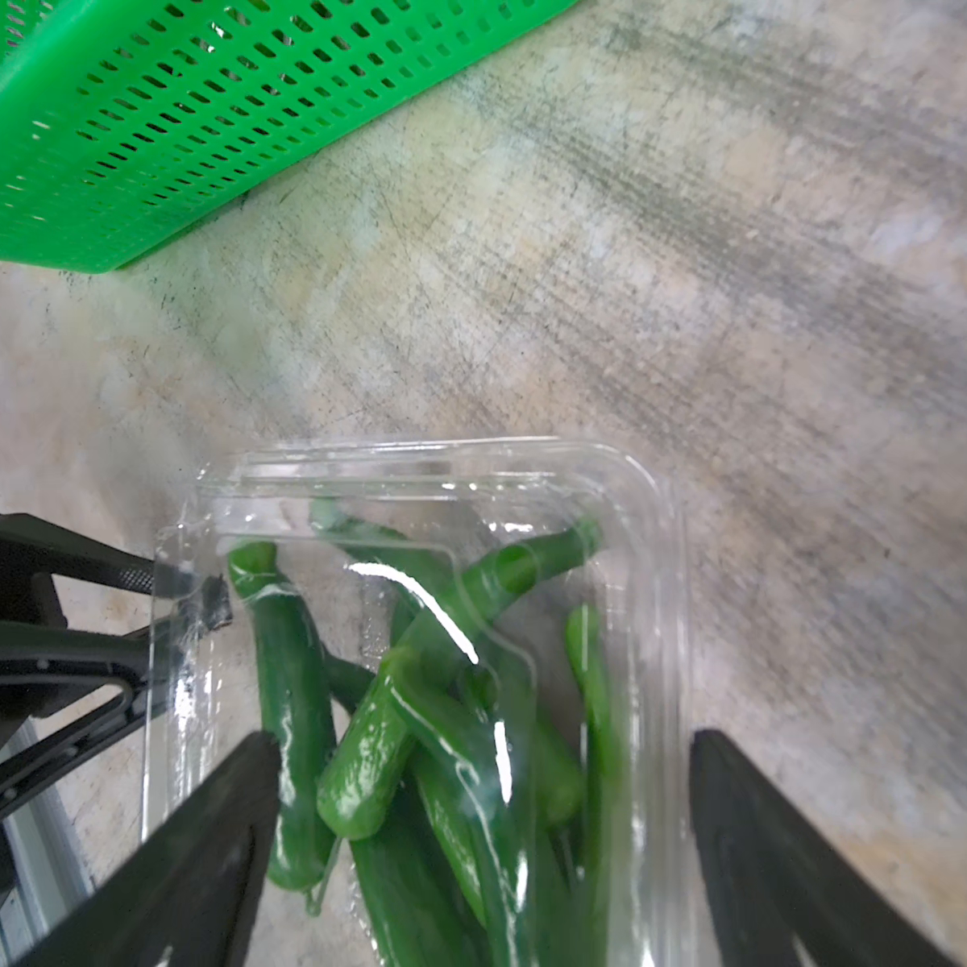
Prompt: Looking at the gripper, is the green basket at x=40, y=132 off to its left or its right?
Response: left

Prompt: how much further does the gripper need to advance to be level with the green basket
Use inches. Leave out the unit.
Response: 5.0

Prompt: Estimate the vertical offset, in the end effector's frame, from the end-effector axis to the green basket. Use inches.
Response: 3.9 up

